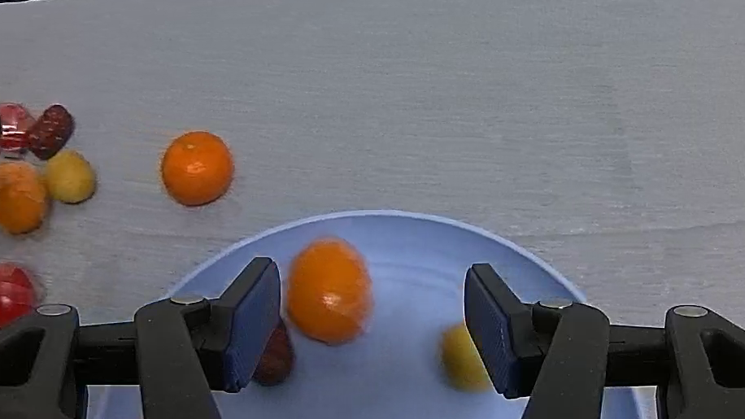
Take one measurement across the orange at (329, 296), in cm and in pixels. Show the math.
Actual size ≈ 4.2 cm
Endpoints: (329, 238), (329, 345)
Size in pixels = 345 − 238 = 107 px
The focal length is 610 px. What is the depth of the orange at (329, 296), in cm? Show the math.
Distance from the camera = focal length × actual size / size in pixels = 610 × 4.2 / 107 = 23.9 cm
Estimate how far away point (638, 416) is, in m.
0.173
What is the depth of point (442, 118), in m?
0.317
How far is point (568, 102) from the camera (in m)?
0.314
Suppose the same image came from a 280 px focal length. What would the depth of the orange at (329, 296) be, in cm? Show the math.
Distance from the camera = focal length × actual size / size in pixels = 280 × 4.2 / 107 = 11.0 cm
